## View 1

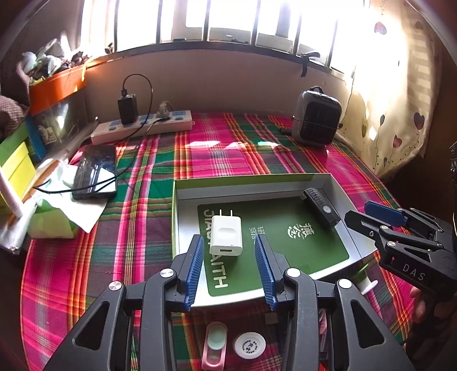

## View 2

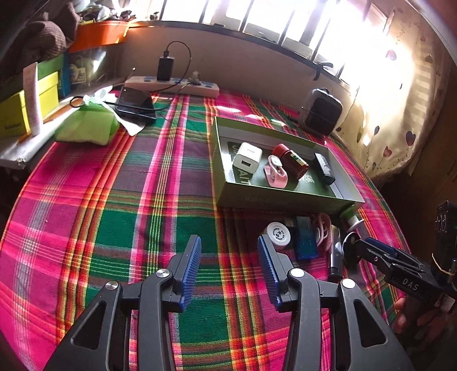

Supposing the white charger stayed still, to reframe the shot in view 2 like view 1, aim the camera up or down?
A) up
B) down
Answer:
A
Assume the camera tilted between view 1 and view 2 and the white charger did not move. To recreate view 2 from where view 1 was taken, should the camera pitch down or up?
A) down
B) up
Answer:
A
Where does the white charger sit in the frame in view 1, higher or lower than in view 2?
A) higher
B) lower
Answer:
B
